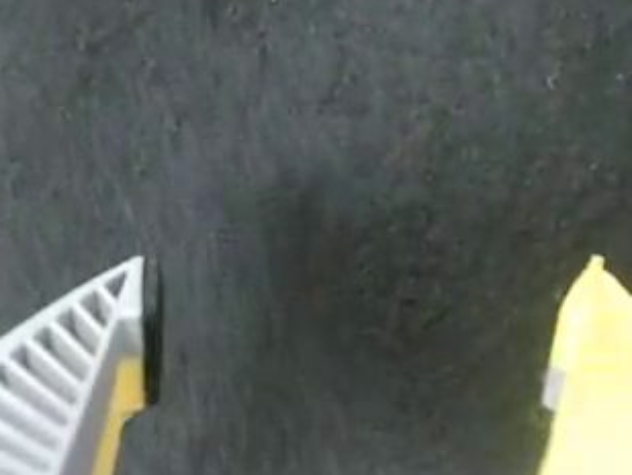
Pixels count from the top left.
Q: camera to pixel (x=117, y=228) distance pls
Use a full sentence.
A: Pixel (x=117, y=228) lies at roughly 15.3 centimeters from the camera.
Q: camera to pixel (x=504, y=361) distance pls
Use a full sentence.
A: Pixel (x=504, y=361) lies at roughly 15.6 centimeters from the camera.
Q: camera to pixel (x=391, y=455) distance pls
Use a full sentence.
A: Pixel (x=391, y=455) lies at roughly 15.6 centimeters from the camera.
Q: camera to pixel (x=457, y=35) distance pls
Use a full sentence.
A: Pixel (x=457, y=35) lies at roughly 15.2 centimeters from the camera.
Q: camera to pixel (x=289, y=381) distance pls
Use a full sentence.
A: Pixel (x=289, y=381) lies at roughly 15.5 centimeters from the camera.
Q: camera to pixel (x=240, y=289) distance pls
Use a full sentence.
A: Pixel (x=240, y=289) lies at roughly 15.4 centimeters from the camera.
